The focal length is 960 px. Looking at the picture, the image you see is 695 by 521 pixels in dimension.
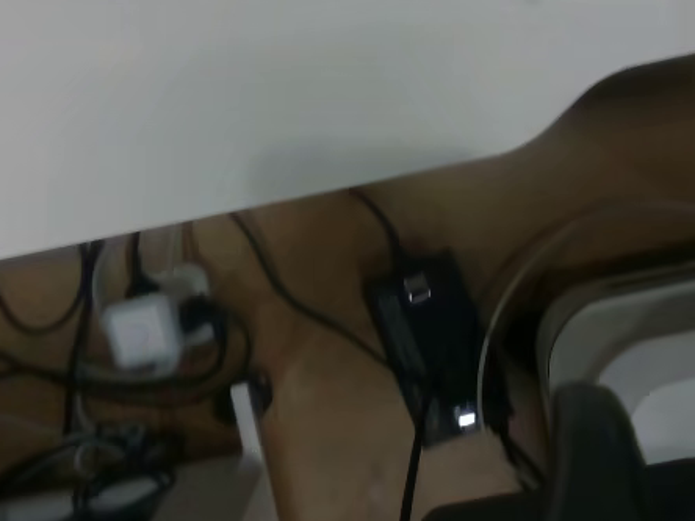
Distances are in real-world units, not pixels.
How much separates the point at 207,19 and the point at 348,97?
0.07 meters

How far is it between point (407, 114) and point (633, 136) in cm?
94.5

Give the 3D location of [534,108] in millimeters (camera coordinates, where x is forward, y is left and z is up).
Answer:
(407, -80, 66)

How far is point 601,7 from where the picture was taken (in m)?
0.40

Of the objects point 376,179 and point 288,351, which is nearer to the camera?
point 376,179

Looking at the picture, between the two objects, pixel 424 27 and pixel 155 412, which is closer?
pixel 424 27

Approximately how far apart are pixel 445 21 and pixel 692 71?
0.96m

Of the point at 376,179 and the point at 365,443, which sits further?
the point at 365,443

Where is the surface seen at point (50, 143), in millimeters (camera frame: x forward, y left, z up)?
(424, 127, 51)

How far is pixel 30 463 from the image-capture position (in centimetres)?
140.8

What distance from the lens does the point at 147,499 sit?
1354 mm

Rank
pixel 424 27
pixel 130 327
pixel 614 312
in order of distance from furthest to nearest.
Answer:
pixel 130 327 > pixel 614 312 > pixel 424 27

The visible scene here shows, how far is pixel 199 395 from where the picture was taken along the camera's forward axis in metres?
1.40

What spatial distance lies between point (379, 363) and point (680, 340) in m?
0.65

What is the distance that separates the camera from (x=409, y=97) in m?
0.41

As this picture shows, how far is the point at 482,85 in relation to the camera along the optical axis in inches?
16.00

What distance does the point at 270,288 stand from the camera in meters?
1.37

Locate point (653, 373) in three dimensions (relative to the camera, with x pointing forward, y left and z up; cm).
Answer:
(77.6, -25.0, -9.3)

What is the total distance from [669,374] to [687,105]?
0.61 m

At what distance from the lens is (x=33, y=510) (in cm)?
134.9

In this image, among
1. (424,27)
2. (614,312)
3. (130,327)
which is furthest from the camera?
(130,327)

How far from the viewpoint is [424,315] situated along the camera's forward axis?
4.320 feet

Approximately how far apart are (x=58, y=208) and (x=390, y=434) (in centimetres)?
102.4
